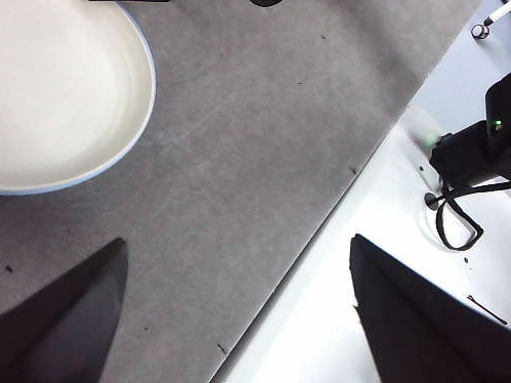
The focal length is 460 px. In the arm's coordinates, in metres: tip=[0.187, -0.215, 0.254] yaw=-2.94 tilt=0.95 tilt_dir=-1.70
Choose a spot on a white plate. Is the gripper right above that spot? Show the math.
White plate: at (31, 76)
Spot straight below the gripper: (99, 343)
Offset right in the picture ≈ -0.077 m
Offset up in the picture ≈ 0.166 m
Picture right, in the arm's axes = (cos(yaw), sin(yaw)) = (cos(-2.94), sin(-2.94)) = (-0.980, -0.200)
Picture up, in the arm's axes = (-sin(yaw), cos(yaw)) = (0.200, -0.980)
Move = offset right × picture right + offset up × picture up = -0.077 × (-0.980, -0.200) + 0.166 × (0.200, -0.980) = (0.109, -0.147) m
Goal = tip + move = (0.187, -0.215) + (0.109, -0.147) = (0.296, -0.362) m
Length of the move = √(0.109² + (-0.147)²) = 0.183 m
Lined up (within 0.02 m)? 0.183 ≥ 0.02, so no
